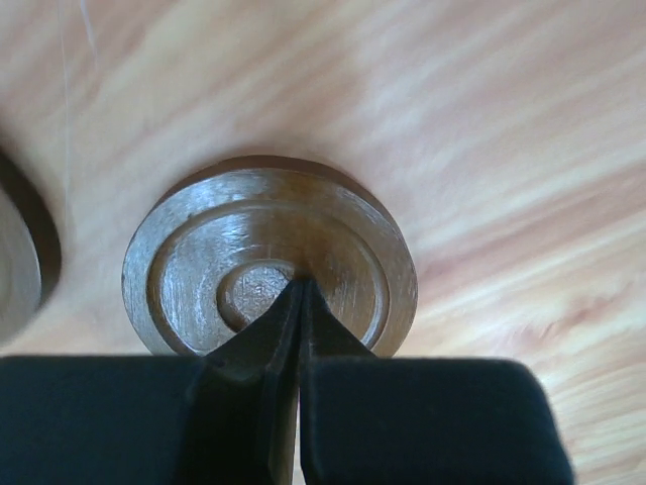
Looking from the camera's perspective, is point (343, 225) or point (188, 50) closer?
point (188, 50)

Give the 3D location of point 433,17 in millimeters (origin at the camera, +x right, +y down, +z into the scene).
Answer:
(32, -62, 109)

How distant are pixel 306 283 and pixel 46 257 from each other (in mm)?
94

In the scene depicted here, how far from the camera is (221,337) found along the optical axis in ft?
0.516

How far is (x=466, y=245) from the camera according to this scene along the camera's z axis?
0.147 meters

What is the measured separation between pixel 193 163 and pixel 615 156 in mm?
141

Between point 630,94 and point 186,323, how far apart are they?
0.171 metres

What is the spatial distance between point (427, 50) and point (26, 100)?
0.121 metres

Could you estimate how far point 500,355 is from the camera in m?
0.177

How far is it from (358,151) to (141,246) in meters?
0.083

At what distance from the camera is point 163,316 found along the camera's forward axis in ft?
0.497

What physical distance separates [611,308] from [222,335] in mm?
163

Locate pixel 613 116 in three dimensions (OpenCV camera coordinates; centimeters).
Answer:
(9.4, -3.9, 12.4)

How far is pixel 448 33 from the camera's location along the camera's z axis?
11.2 cm

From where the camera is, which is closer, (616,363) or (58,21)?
(58,21)

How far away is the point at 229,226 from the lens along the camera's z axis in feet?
0.446

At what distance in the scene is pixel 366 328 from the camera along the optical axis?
0.508ft

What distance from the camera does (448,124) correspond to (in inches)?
4.90

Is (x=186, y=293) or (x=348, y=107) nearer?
(x=348, y=107)

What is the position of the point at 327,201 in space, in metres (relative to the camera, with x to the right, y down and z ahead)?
(0.002, -0.013, 0.132)

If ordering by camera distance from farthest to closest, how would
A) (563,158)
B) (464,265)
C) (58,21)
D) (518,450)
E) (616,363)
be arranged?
1. (616,363)
2. (464,265)
3. (563,158)
4. (58,21)
5. (518,450)

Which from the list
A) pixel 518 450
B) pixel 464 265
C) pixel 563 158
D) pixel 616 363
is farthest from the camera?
pixel 616 363

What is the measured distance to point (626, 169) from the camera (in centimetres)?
13.3
